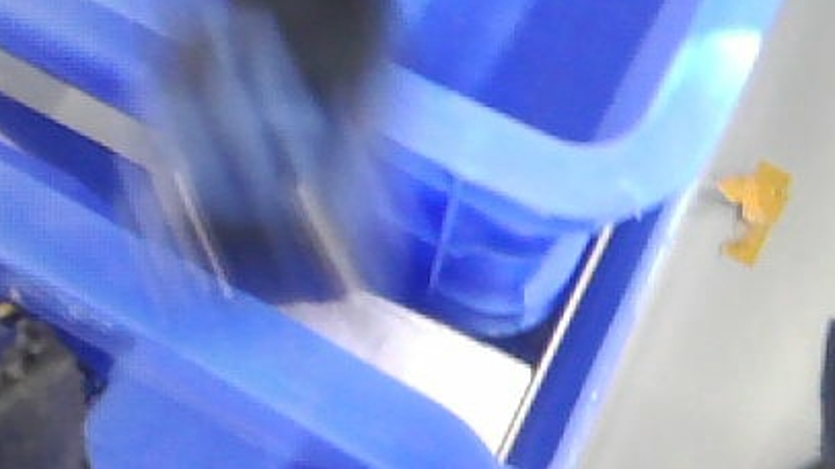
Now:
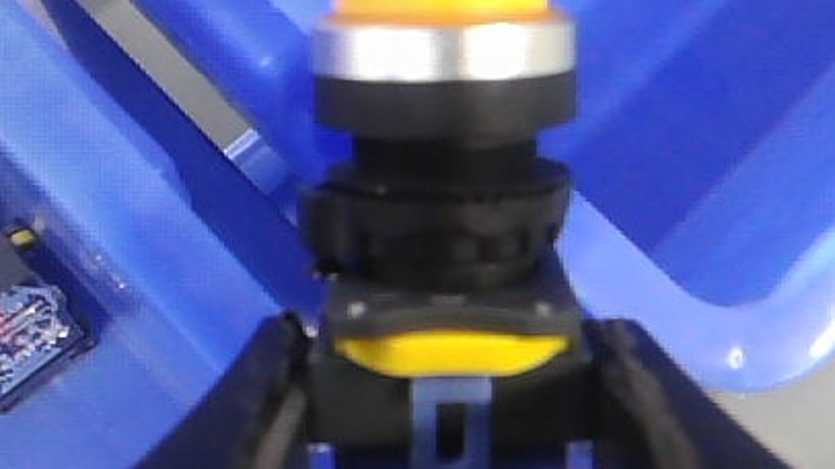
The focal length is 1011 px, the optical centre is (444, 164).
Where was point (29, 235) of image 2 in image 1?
[9, 306]
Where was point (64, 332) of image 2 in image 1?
hidden
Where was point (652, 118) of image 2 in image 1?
[557, 17]
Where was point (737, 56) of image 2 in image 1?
out of view
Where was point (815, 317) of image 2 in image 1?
[687, 127]
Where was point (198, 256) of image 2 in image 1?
[120, 250]
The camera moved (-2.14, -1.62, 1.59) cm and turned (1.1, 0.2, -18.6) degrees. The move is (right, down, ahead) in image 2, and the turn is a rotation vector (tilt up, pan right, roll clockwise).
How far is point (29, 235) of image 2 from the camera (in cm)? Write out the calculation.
In image 1: (9, 306)
Lens distortion: small
Corrected for the turn = (9, 306) rotated by (-1.1, -0.2, 18.6) degrees = (-22, 178)
Parallax in y = 178 - 235 = -57 px
Pixels from centre = 178 - 164 = 14 px
Depth = (focal length × move down - pixels from centre × move ahead) / parallax = (1011 × (-1.62) - 14 × 1.59) / (-57) = (-1637.82 - 22.26) / (-57) = -1660.08 / (-57) = 29.1 cm
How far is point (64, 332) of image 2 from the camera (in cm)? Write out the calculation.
In image 1: hidden, so can't triangulate
Estimated depth ≈ 28.9 cm
